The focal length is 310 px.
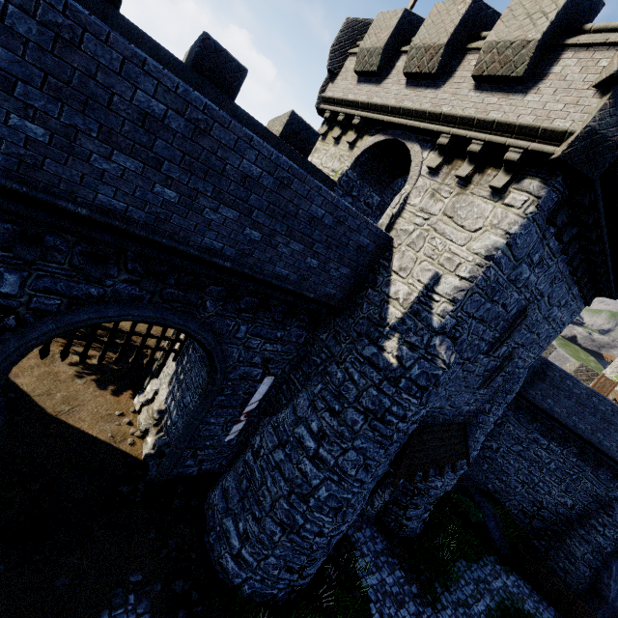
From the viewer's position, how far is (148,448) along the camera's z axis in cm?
1166

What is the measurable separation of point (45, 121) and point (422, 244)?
314 inches

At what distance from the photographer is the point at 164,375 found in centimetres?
1256

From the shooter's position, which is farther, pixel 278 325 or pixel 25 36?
pixel 278 325

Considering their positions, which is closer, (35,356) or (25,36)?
(25,36)

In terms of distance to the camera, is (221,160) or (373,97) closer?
(221,160)

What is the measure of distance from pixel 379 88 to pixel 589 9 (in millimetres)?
5335

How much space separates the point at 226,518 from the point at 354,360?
266 inches

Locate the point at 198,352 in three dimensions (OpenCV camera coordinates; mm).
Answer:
(-3866, 1536, 10805)

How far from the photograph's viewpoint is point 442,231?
8.09 meters

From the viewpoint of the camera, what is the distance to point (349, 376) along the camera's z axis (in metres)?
8.78

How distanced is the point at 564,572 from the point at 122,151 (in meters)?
28.4

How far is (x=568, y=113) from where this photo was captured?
6230 mm

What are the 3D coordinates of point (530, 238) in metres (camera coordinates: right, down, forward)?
(5.23, -1.65, 7.30)

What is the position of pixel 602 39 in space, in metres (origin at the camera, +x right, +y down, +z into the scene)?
(5.72, -5.27, 6.03)

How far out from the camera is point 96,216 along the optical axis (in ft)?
17.0

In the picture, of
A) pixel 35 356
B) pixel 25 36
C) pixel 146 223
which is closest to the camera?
pixel 25 36

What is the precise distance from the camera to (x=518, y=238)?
279 inches

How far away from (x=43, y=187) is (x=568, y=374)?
24.0 meters

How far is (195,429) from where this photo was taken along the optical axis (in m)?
9.90

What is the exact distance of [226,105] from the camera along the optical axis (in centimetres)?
836

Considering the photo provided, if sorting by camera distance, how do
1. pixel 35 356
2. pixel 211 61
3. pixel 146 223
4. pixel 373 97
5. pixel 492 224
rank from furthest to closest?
pixel 35 356, pixel 373 97, pixel 211 61, pixel 492 224, pixel 146 223

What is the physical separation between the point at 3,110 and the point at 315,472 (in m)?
9.38
